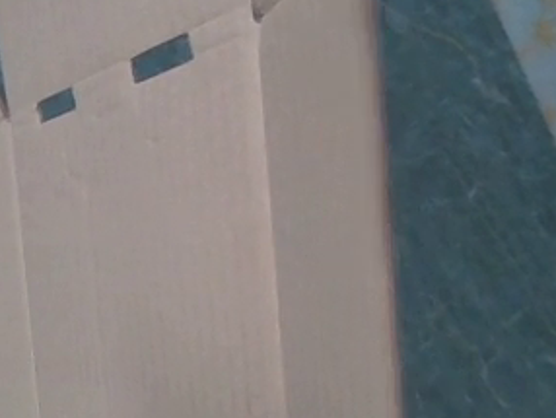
1. What's the length of the vector from the spot at pixel [553, 207] to the spot at pixel [306, 214]? Give it in mm.
562 millimeters
2. how much behind the spot at pixel [142, 28] is the spot at pixel [553, 207]
Give it in mm.
483 millimeters
3. depth check: the spot at pixel [67, 308] beyond the spot at pixel [356, 331]?
yes
4. Can you tell if the spot at pixel [107, 152] is closer to the camera than the spot at pixel [306, 214]?
no
5. Depth to the spot at pixel [251, 399], please. Give it in mm.
119 millimeters
